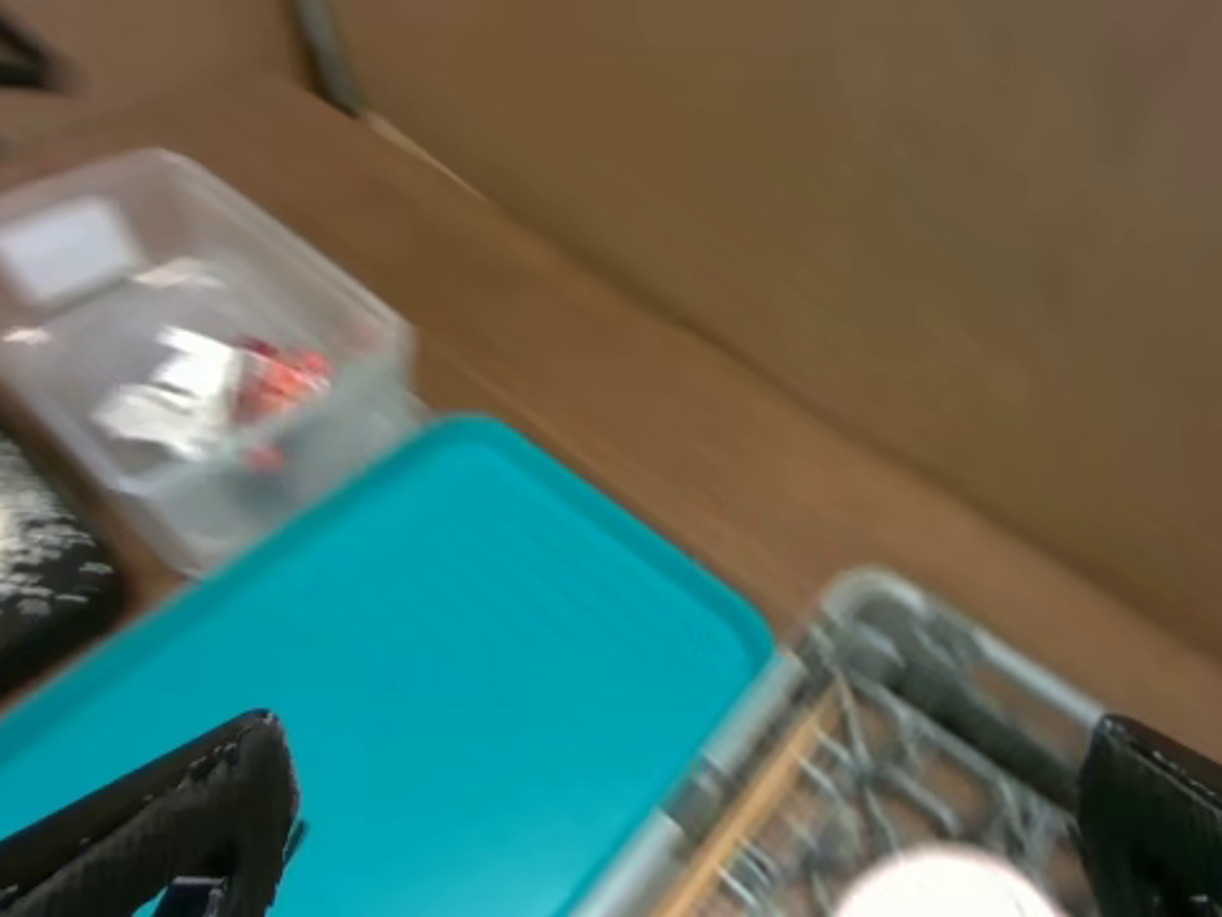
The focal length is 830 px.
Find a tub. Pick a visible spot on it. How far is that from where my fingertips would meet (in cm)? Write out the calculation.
Where the fingertips would meet: at (681, 758), depth: about 9.5 cm
Tub: at (156, 304), depth: about 67.6 cm
Forward = object depth - fingertip depth = 67.6 - 9.5 = 58.1 cm
Right of the fingertips: about -43.4 cm
Down from the fingertips: about -15.9 cm
Total distance = sqrt(forward^2 + right^2 + down^2) = sqrt(58.1^2 + (-43.4)^2 + (-15.9)^2) = 74.2 cm
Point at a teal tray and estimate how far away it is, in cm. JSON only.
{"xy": [385, 635], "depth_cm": 49.5}
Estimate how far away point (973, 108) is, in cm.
42.7
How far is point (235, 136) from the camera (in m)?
0.876
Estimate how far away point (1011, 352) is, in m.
0.496
